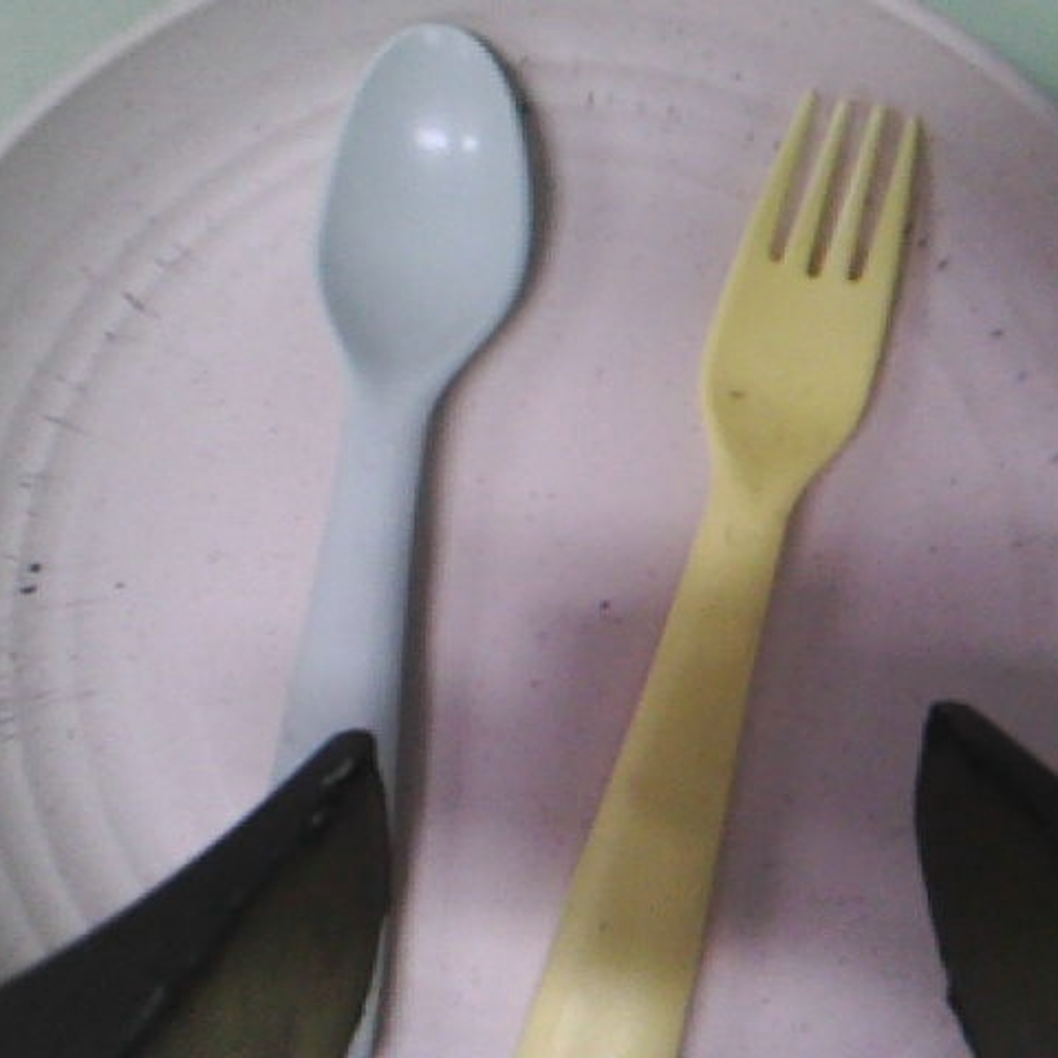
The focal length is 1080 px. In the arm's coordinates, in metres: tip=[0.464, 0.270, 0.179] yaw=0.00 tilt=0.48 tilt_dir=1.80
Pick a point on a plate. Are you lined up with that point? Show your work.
Plate: pixel (1041, 538)
Going straight down, the gripper lands at: (700, 753)
Error right in the picture ≈ 0.052 m
Error up in the picture ≈ 0.030 m
Picture right, in the arm's axes = (cos(yaw), sin(yaw)) = (cos(0.00), sin(0.00)) = (1.000, 0.000)
Picture up, in the arm's axes = (-sin(yaw), cos(yaw)) = (0.000, 1.000)
Move = error right × picture right + error up × picture up = 0.052 × (1.000, 0.000) + 0.030 × (0.000, 1.000) = (0.052, 0.030) m
Goal = tip + move = (0.464, 0.270) + (0.052, 0.030) = (0.516, 0.300) m
Distance to move = √(0.052² + 0.030²) = 0.060 m
Lined up (within 0.02 m)? 0.060 ≥ 0.02, so no
